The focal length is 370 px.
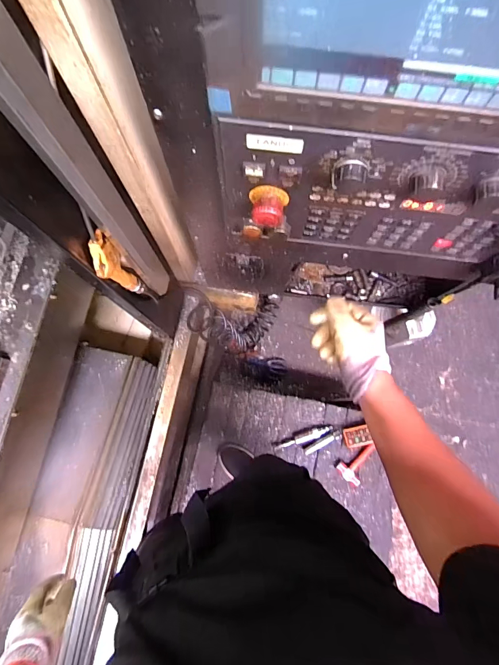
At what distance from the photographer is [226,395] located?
1.500m

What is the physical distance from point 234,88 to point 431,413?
6.188 feet

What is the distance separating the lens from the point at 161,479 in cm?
105.9

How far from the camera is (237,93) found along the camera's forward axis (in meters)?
0.310

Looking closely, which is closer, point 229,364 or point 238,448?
point 238,448

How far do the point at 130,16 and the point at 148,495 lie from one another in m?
0.921

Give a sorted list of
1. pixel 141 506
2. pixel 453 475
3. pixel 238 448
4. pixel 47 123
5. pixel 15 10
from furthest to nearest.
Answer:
1. pixel 238 448
2. pixel 141 506
3. pixel 453 475
4. pixel 15 10
5. pixel 47 123

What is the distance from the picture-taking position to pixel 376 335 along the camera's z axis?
0.501 m

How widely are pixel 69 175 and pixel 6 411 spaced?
73.7cm

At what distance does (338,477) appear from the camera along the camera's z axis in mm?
1433

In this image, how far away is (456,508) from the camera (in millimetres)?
413

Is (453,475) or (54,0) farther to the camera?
(453,475)

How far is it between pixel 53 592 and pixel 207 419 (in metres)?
0.885

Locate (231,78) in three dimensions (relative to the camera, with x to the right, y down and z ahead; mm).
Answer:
(-15, -204, 298)

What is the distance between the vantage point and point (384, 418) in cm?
47.1

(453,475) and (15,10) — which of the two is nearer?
(15,10)

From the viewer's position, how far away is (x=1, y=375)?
82.8 centimetres

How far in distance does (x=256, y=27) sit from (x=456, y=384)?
1.963 m

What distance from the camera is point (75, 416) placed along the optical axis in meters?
1.147

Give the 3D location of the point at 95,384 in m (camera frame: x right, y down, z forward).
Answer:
(-0.489, 0.165, 1.172)

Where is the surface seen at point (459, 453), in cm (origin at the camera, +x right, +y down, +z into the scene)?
(99.0, 57.2, 174.9)

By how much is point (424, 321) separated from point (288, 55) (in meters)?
1.198

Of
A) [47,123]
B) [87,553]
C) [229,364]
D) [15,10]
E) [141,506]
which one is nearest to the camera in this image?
[47,123]
